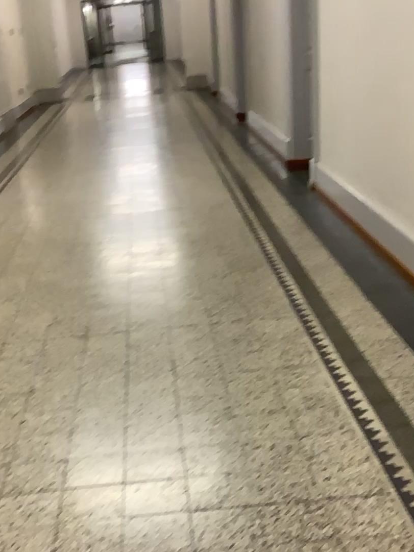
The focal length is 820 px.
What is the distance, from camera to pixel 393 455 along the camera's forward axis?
2652 millimetres

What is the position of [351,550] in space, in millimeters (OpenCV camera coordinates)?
(394, 747, 2181)

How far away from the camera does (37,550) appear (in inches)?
88.9

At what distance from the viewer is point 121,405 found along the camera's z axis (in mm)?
3148

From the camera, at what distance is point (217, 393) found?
10.5 feet

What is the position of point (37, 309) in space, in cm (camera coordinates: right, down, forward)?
(-90, 18, 432)

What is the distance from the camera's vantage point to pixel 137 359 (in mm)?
3574

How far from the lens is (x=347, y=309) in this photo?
13.1 ft

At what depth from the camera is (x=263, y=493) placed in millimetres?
2484

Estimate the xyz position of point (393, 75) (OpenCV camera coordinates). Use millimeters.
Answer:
(953, -1019, 4330)

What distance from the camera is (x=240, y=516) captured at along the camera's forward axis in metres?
2.37

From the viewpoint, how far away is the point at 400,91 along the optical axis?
13.9 ft
